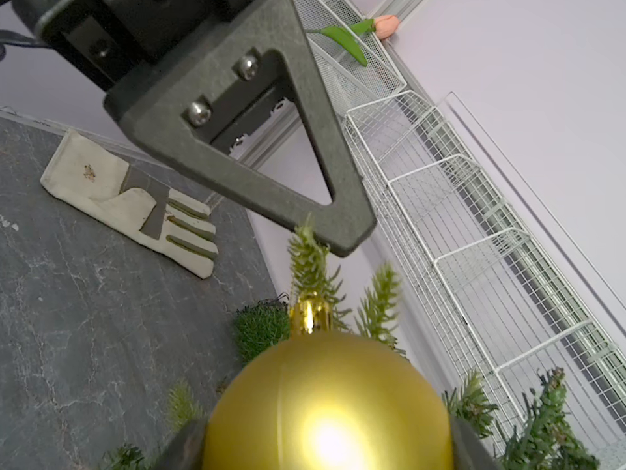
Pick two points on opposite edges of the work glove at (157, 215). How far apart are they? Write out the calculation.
Real size ≈ 26.1 cm
Edges: (52, 157), (217, 248)
Size in pixels = √((217 - 52)² + (248 - 157)²) = 188 px
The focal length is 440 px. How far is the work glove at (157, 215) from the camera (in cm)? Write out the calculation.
Depth = focal length × real size / size in pixels = 440 × 26.1 / 188 = 61.1 cm
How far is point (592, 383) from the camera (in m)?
0.482
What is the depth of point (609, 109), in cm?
53.3
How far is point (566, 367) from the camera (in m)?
0.502
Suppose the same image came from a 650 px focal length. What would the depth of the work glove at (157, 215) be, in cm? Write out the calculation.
Depth = focal length × real size / size in pixels = 650 × 26.1 / 188 = 90.2 cm
